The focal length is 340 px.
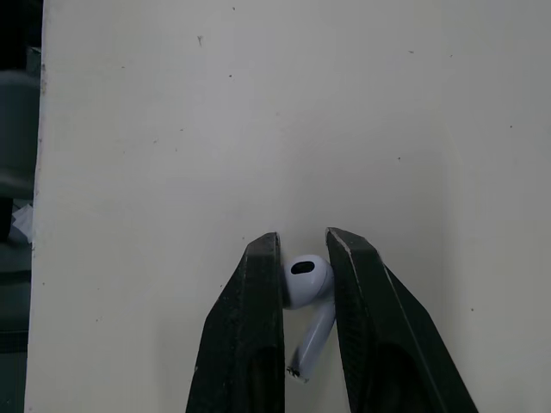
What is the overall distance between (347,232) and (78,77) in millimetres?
102

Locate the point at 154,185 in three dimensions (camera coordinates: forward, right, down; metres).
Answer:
(0.110, -0.040, -0.008)

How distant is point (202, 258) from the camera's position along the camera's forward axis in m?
0.109

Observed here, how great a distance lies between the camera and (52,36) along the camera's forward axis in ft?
0.365

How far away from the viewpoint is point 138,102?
112 mm

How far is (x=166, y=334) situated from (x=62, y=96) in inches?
3.42

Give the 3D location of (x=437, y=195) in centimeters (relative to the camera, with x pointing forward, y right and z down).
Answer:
(11.2, 5.5, -0.5)

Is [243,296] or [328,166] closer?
[243,296]

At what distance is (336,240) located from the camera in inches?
3.44

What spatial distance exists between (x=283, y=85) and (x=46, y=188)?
86mm

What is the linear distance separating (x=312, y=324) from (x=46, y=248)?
8.9cm

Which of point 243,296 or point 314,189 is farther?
point 314,189

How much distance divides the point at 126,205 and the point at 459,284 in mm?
114

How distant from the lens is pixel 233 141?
0.111 meters

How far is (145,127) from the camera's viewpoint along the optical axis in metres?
0.111

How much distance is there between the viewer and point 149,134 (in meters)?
0.111

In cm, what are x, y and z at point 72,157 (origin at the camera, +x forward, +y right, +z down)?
(11.1, -6.8, -1.8)

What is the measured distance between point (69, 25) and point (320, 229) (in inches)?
4.32

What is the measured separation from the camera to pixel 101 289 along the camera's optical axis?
10.8 cm

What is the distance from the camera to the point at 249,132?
112 mm

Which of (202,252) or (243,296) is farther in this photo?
(202,252)
